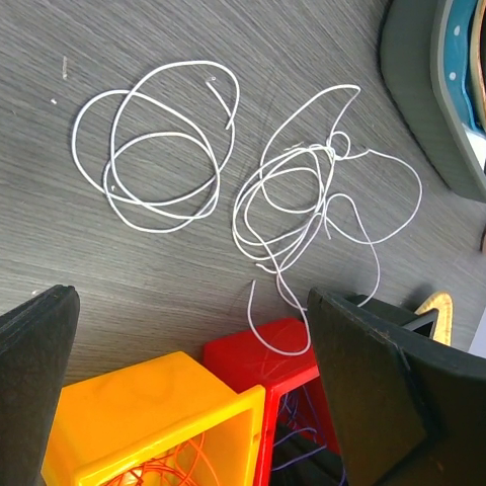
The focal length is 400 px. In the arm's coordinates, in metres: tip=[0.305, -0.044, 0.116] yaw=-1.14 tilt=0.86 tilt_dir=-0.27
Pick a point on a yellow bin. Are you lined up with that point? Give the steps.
Yellow bin: pixel (155, 422)
Going straight down, the gripper lands at: (84, 240)
Gap right in the picture ≈ 0.009 m
Gap up in the picture ≈ -0.089 m
Picture right, in the arm's axes = (cos(yaw), sin(yaw)) = (cos(-1.14), sin(-1.14)) = (0.418, -0.909)
Picture up, in the arm's axes = (-sin(yaw), cos(yaw)) = (0.909, 0.418)
Move = gap right × picture right + gap up × picture up = 0.009 × (0.418, -0.909) + (-0.089) × (0.909, 0.418) = (-0.077, -0.045) m
Target = tip + move = (0.305, -0.044) + (-0.077, -0.045) = (0.228, -0.089) m
Length of the move = √((-0.077)² + (-0.045)²) = 0.089 m
Lined up (within 0.02 m)? 0.089 ≥ 0.02, so no
